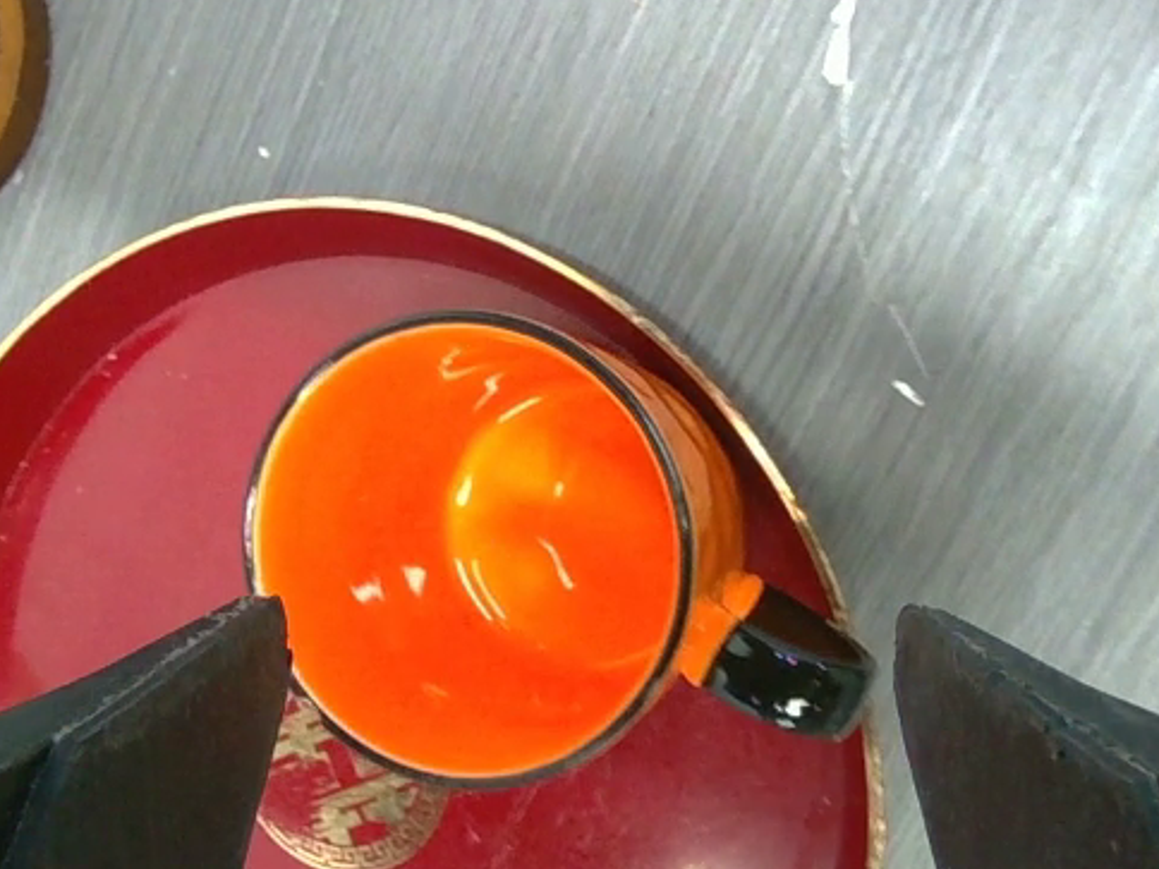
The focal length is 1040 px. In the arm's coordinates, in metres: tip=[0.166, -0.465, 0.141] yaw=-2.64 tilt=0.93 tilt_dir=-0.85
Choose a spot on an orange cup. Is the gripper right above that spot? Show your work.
Orange cup: pixel (405, 523)
Going straight down, the gripper lands at: (727, 589)
Offset right in the image ≈ -0.055 m
Offset up in the image ≈ 0.016 m
Image right, in the arm's axes = (cos(yaw), sin(yaw)) = (cos(-2.64), sin(-2.64)) = (-0.877, -0.481)
Image up, in the arm's axes = (-sin(yaw), cos(yaw)) = (0.481, -0.877)
Move = offset right × image right + offset up × image up = -0.055 × (-0.877, -0.481) + 0.016 × (0.481, -0.877) = (0.056, 0.012) m
Target = tip + move = (0.166, -0.465) + (0.056, 0.012) = (0.222, -0.453) m
Length of the move = √(0.056² + 0.012²) = 0.057 m
Lined up (within 0.02 m)? 0.057 ≥ 0.02, so no
